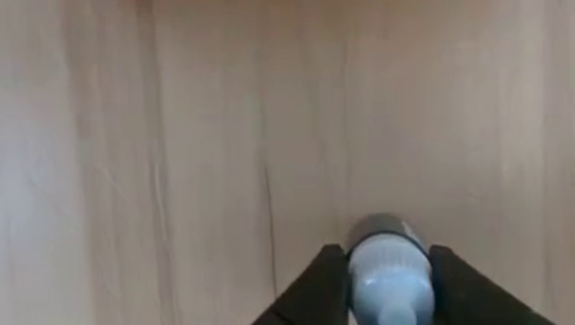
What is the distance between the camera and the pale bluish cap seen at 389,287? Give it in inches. Around 3.1in.
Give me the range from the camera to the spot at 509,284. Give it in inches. Around 4.5in.
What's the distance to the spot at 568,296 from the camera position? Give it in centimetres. Around 11.2cm.
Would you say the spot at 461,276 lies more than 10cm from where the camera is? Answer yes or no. No.
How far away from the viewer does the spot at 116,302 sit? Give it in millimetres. Around 134mm.
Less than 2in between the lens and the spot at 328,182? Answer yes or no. No.
